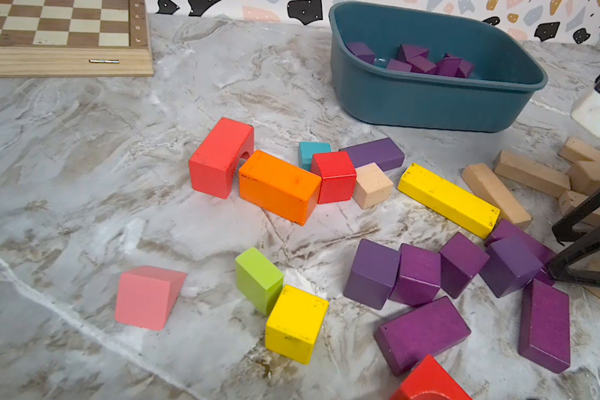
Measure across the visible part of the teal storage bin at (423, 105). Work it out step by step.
Real size ≈ 23.9 cm
Edge pixels: (331, 59), (546, 83)
Apparent size = √((546 − 331)² + (83 − 59)²) = 216 px
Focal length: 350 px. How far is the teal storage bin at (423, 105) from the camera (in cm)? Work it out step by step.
Depth = focal length × real size ÷ apparent size = 350 × 23.9 ÷ 216 = 38.7 cm
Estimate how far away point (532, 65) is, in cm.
41.3
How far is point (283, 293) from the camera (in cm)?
20.2
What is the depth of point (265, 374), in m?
0.202
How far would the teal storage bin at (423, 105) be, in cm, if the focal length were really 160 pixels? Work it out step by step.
Depth = focal length × real size ÷ apparent size = 160 × 23.9 ÷ 216 = 17.7 cm
